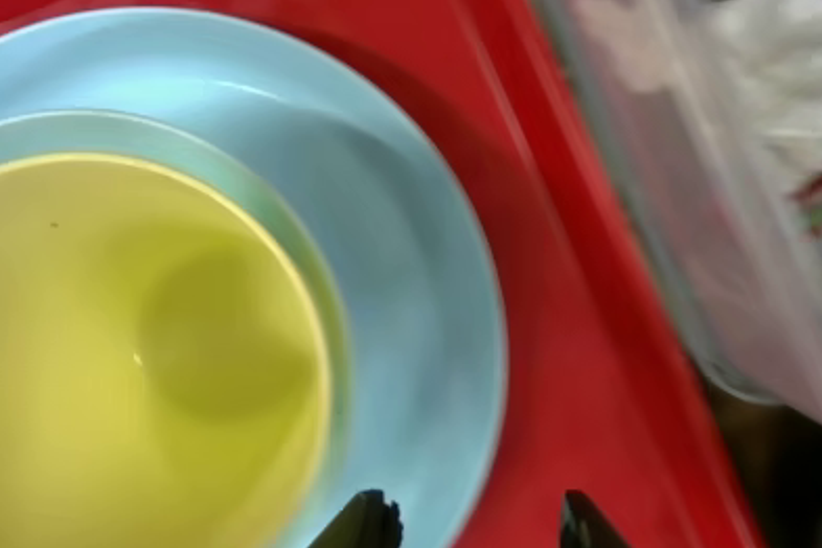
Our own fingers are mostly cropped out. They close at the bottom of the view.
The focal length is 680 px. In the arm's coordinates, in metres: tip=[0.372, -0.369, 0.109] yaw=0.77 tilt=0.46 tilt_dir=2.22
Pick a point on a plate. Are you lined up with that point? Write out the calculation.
Plate: at (191, 67)
Spot straight below the gripper: (454, 407)
Gap right in the image ≈ -0.073 m
Gap up in the image ≈ 0.093 m
Image right, in the arm's axes = (cos(yaw), sin(yaw)) = (cos(0.77), sin(0.77)) = (0.718, 0.696)
Image up, in the arm's axes = (-sin(yaw), cos(yaw)) = (-0.696, 0.718)
Move = gap right × image right + gap up × image up = -0.073 × (0.718, 0.696) + 0.093 × (-0.696, 0.718) = (-0.117, 0.016) m
New position = tip + move = (0.372, -0.369) + (-0.117, 0.016) = (0.255, -0.353) m
Distance to move = √((-0.117)² + 0.016²) = 0.118 m
Lined up (within 0.02 m)? 0.118 ≥ 0.02, so no
